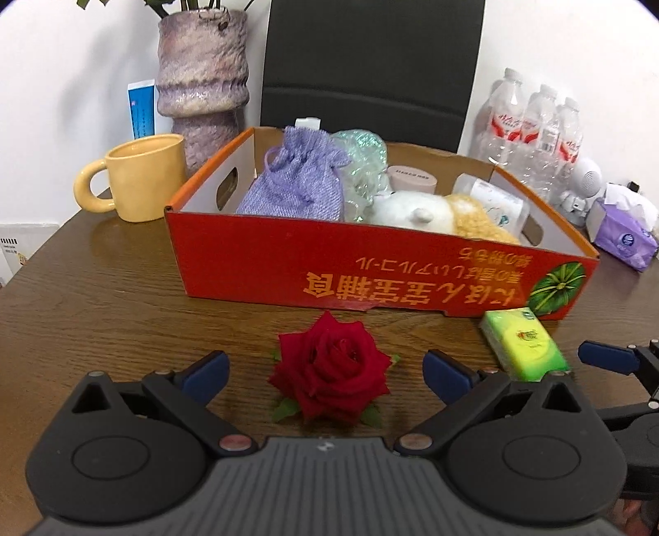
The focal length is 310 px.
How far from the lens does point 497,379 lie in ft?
0.283

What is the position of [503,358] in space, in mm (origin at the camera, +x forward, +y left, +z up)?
(177, -118, -54)

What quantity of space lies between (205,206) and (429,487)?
0.226 m

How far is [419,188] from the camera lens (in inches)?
11.45

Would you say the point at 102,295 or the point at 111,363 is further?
the point at 102,295

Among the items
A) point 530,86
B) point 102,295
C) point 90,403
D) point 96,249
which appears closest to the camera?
point 90,403

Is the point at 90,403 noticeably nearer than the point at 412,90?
Yes

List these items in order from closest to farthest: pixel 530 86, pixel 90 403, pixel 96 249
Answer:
pixel 90 403
pixel 96 249
pixel 530 86

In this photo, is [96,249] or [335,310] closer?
[335,310]

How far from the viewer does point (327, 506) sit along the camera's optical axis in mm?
41

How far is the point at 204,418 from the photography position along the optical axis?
6.8 centimetres

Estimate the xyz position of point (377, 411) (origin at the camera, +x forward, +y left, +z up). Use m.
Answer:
(0.154, -0.027, -0.072)

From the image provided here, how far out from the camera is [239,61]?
12.53 inches

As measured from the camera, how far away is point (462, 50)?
265mm

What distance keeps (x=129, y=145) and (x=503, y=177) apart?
0.469 meters

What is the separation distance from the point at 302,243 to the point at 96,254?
0.222m

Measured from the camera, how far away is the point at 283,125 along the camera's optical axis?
33.8 cm

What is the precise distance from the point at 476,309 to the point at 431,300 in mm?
40

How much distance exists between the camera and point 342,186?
9.35 inches

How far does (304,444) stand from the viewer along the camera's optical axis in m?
0.058

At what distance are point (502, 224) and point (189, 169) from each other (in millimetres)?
395

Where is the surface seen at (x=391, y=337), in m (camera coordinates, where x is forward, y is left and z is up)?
(0.199, -0.043, -0.040)

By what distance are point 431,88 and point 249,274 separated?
0.303 meters
